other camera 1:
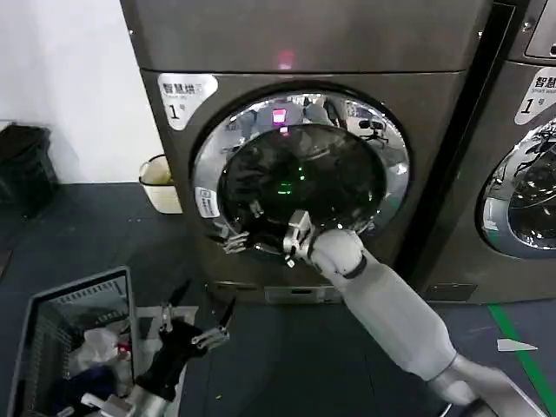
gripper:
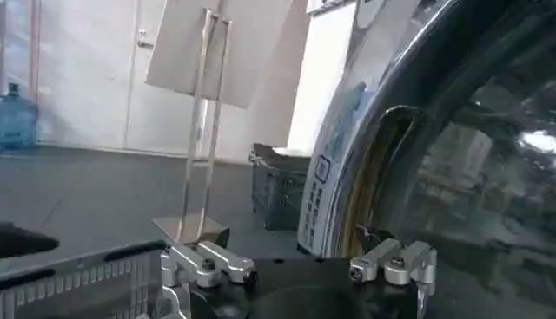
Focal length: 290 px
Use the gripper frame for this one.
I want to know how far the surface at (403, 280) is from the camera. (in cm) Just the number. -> 13.0
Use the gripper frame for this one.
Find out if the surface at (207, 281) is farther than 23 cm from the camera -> nope
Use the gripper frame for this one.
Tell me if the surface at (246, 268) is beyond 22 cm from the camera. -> nope
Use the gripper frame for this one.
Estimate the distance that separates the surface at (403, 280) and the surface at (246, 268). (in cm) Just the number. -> 7.1
